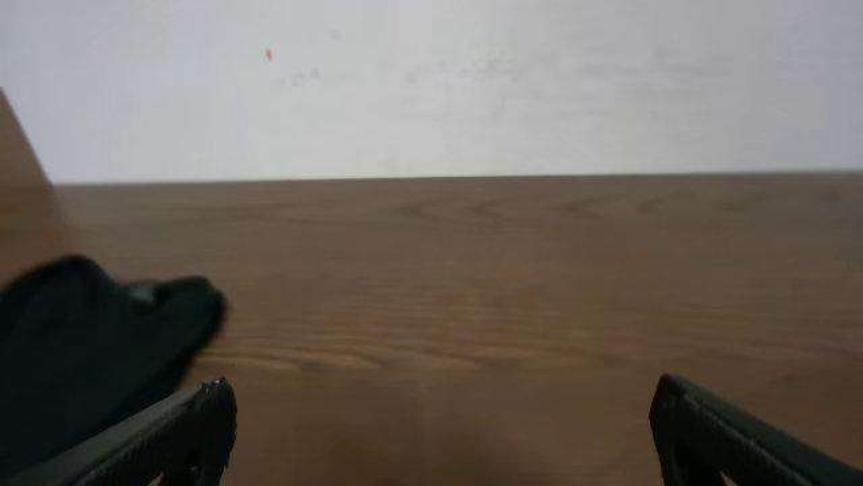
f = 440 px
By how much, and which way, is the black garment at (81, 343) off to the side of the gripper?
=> Roughly 24.6 cm left.
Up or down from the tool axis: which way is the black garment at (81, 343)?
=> Go down.
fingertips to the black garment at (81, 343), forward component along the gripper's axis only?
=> Around 16.9 cm to go.
